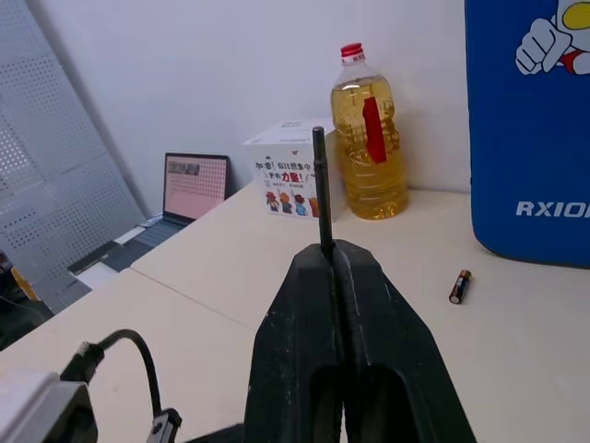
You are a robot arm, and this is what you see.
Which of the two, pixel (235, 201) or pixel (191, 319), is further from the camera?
pixel (235, 201)
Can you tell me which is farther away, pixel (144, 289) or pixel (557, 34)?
pixel (144, 289)
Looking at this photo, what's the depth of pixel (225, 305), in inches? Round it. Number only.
19
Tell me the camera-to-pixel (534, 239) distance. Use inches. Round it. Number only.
16
